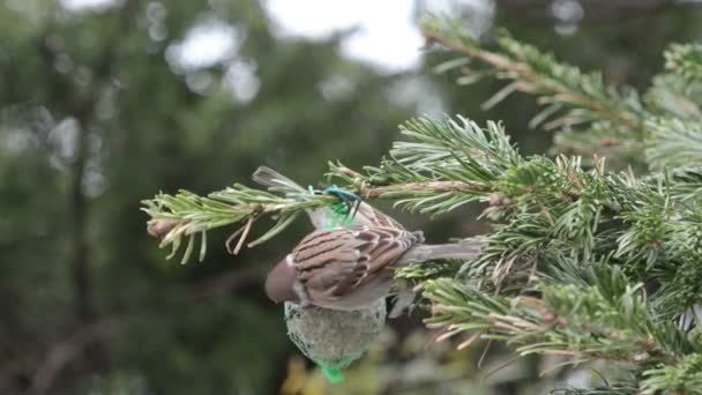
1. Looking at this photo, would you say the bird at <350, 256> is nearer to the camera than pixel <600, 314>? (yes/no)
no
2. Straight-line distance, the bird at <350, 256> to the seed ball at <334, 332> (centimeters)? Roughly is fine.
roughly 15 centimeters
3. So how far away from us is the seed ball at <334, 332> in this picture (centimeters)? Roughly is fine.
Maybe 105 centimeters.
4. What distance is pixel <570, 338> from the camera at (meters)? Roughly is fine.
I'd say 0.66 meters.
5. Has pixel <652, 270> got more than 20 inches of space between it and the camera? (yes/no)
yes
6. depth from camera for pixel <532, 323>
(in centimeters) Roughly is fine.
I'd say 67 centimeters.
